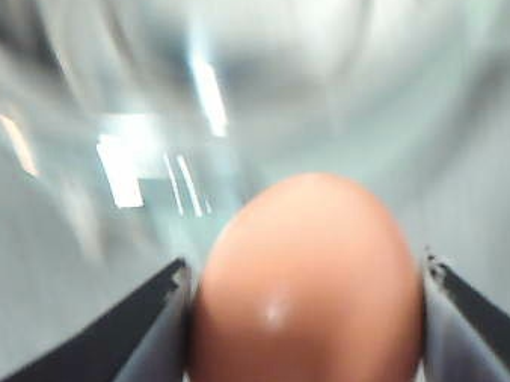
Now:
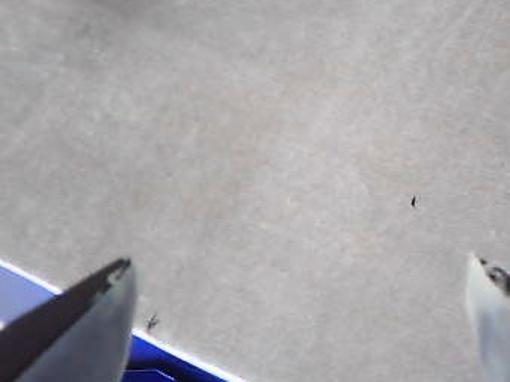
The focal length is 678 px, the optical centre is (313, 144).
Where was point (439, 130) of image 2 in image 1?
out of view
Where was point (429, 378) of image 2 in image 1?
out of view
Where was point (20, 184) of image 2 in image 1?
out of view
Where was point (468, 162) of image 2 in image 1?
out of view
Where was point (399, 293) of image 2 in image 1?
out of view
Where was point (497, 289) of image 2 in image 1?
on the gripper
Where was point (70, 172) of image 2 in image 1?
out of view
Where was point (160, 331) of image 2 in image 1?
out of view
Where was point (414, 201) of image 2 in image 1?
out of view
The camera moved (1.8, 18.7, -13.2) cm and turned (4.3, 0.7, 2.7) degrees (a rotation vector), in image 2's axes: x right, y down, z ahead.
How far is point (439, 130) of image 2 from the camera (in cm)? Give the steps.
In image 1: out of view, so can't triangulate
Depth by eye ≈ 40.5 cm
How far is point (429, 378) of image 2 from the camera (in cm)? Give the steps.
In image 1: out of view, so can't triangulate
Depth by eye ≈ 35.0 cm
